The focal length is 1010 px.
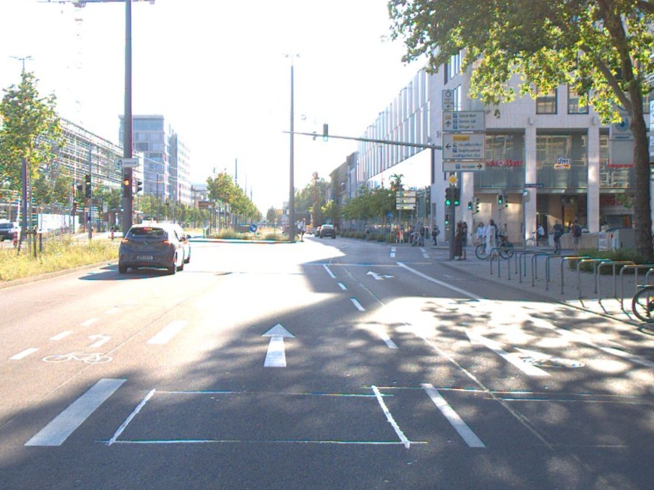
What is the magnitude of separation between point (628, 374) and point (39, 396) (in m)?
6.52

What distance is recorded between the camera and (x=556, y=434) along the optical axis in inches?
305

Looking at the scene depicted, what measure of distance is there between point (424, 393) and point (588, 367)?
3152mm

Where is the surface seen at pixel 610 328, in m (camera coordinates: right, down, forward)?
(4.85, 1.36, 17.35)

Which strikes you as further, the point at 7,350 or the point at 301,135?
the point at 301,135

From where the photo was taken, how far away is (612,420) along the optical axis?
28.2 ft

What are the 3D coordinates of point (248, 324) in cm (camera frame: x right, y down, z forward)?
(-124, 120, 1590)

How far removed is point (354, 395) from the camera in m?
9.44

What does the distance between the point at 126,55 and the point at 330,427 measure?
4161 cm

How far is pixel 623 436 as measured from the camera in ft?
25.8

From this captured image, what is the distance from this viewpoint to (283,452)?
709cm

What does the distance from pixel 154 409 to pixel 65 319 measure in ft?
26.0

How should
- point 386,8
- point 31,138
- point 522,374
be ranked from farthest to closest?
point 31,138 → point 386,8 → point 522,374

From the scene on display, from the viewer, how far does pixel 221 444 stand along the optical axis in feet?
23.9

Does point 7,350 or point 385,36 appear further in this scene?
point 385,36

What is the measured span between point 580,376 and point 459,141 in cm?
3747

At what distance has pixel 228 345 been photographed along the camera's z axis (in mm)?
13133

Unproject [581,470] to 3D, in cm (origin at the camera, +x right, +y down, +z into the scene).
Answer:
(168, 142, 670)

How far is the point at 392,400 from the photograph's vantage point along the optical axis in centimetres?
938

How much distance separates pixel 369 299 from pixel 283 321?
565 cm

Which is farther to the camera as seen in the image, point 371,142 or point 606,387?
point 371,142

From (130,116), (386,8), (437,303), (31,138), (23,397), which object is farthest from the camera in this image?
(130,116)

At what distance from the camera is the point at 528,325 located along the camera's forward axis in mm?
17420
